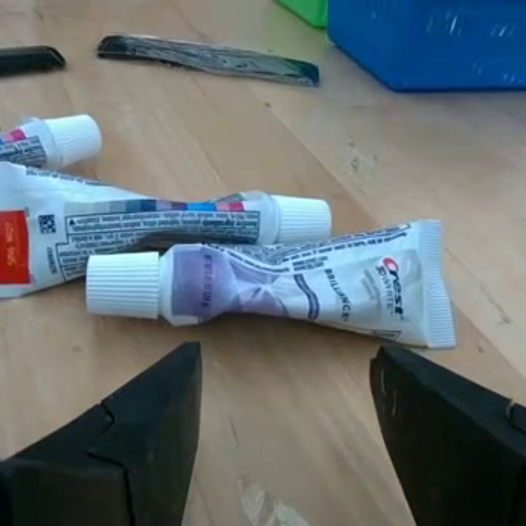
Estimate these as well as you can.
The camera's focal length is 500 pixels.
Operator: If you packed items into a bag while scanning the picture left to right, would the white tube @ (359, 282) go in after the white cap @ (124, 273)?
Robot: Yes
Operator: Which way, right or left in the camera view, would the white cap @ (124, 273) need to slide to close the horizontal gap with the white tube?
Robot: Right
